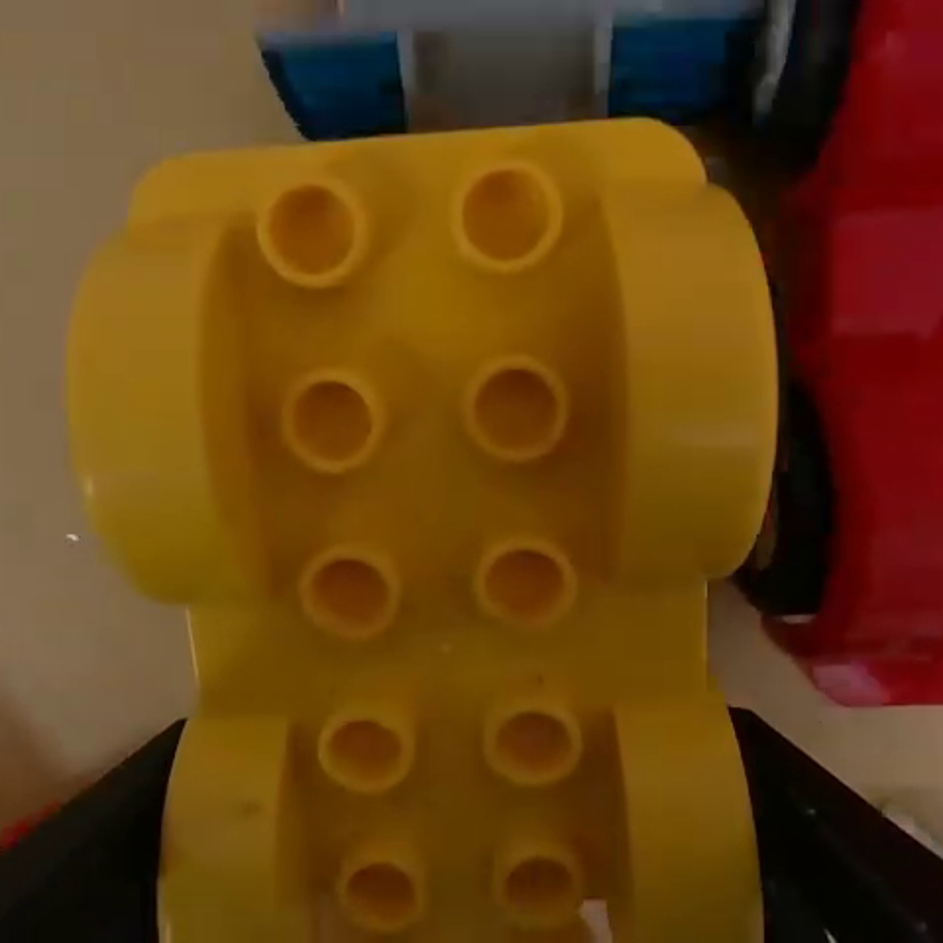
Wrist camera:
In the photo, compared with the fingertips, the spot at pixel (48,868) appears lower.
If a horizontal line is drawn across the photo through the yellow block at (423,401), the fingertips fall below it.
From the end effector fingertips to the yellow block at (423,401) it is 5.0 centimetres.
